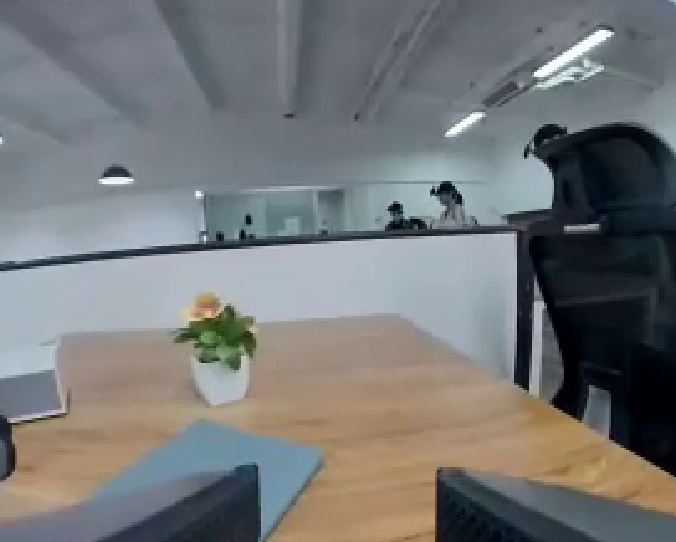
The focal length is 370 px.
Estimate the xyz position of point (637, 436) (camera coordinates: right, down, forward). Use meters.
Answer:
(0.636, 0.346, 0.625)

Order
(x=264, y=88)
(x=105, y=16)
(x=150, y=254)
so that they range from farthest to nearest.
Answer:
1. (x=264, y=88)
2. (x=105, y=16)
3. (x=150, y=254)

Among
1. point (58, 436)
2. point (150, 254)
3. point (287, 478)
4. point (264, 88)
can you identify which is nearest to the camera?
point (287, 478)

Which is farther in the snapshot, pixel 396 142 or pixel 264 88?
pixel 396 142

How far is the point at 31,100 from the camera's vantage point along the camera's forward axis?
4.002m

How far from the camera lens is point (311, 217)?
5.722m

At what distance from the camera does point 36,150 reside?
4992 millimetres

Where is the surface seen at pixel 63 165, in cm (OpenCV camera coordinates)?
(-434.5, -170.7, 511.1)

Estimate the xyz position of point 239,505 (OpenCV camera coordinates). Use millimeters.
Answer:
(-27, 64, 90)

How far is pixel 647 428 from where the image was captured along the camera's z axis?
60.9cm

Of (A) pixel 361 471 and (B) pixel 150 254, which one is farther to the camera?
(B) pixel 150 254

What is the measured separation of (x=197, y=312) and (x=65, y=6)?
421.1cm

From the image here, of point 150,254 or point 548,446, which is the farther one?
point 150,254

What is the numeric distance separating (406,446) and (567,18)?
4.830 meters

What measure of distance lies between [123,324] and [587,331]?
48.70 inches

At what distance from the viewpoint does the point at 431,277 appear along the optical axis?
3.740ft

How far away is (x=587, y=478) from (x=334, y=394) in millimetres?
345

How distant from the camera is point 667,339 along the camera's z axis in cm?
54.3

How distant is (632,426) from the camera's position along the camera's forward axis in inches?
24.97

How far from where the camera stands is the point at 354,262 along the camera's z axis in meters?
1.107

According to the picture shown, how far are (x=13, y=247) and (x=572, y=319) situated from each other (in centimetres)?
717.2

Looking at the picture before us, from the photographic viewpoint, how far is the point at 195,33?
3.686 metres

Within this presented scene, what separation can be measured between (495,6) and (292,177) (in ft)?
11.904
